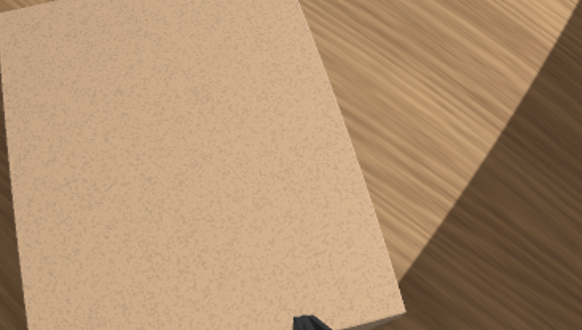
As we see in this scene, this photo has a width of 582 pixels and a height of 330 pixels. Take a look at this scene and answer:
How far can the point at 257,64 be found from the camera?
332 mm

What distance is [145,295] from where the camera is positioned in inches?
10.86

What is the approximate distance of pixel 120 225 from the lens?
28.8cm

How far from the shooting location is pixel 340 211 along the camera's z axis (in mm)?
303

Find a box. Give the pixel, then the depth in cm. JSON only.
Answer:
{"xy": [180, 180], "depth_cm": 30.0}

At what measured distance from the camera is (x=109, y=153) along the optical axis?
0.990 feet

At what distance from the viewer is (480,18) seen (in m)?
0.397
